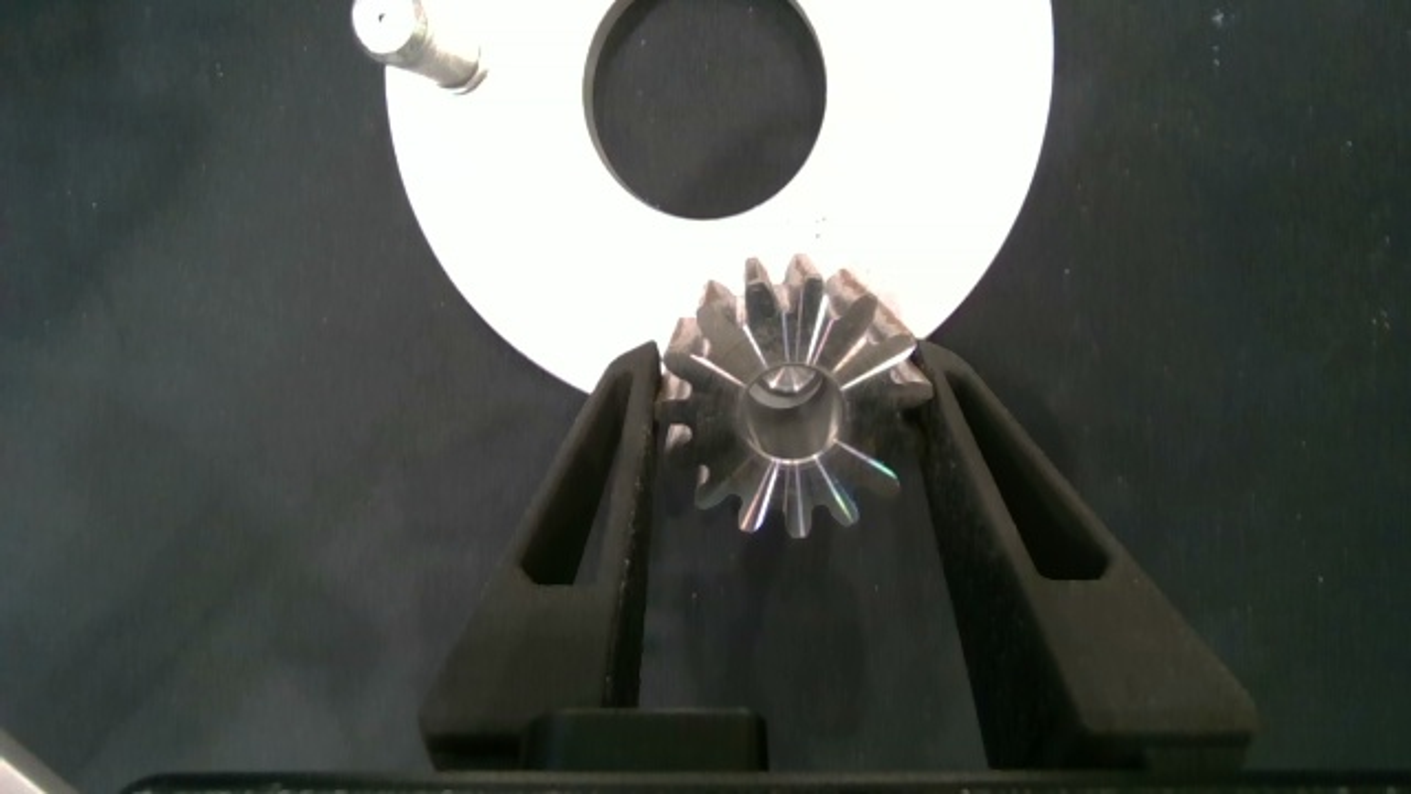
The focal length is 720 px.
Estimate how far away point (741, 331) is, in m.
0.109
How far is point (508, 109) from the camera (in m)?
0.151
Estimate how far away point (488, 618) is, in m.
0.073
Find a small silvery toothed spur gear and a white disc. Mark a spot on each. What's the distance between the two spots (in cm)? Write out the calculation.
Small silvery toothed spur gear: at (796, 376), depth ≈ 10.6 cm
White disc: at (576, 265), depth ≈ 15.8 cm
Gap across the image ≈ 5.0 cm
Depth gap = 15.8 − 10.6 = 5.2 cm
Straight-line distance = √(gap across the image² + depth gap²) = √(5.0² + 5.2²) = 7.2 cm
